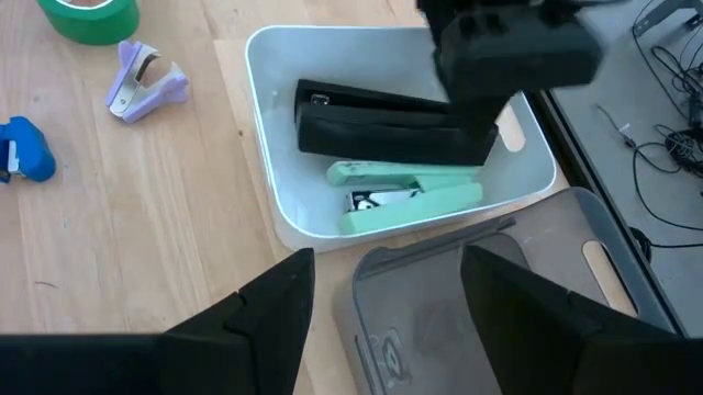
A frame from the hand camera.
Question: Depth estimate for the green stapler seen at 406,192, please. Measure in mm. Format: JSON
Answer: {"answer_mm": 260}

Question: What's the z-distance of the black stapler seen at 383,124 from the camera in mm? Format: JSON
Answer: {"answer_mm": 254}

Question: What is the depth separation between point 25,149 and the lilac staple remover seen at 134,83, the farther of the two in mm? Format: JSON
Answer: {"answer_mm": 33}

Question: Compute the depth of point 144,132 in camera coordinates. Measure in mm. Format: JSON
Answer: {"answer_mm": 255}

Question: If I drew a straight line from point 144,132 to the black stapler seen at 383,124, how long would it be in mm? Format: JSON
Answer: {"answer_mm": 172}

